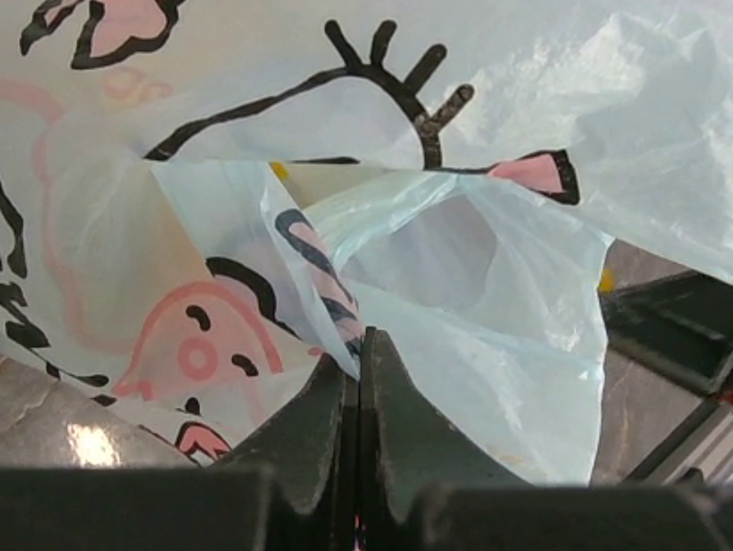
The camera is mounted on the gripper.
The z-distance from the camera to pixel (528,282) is 10.1 in.
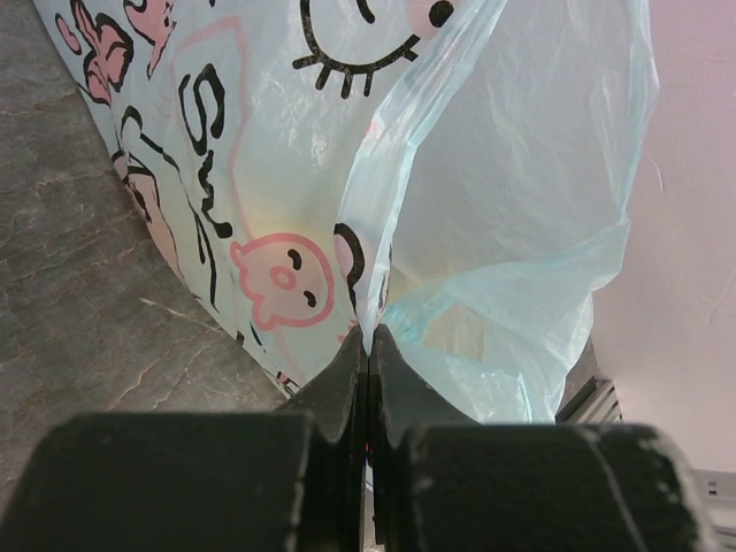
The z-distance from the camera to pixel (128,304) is 12.4 in.
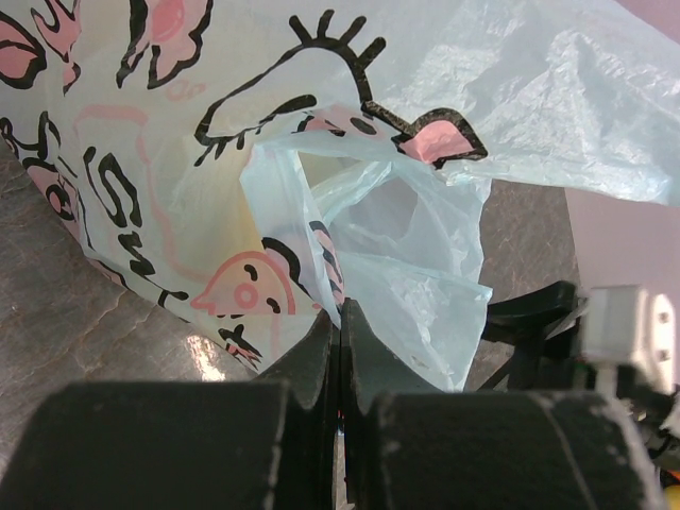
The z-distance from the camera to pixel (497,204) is 24.5 in.
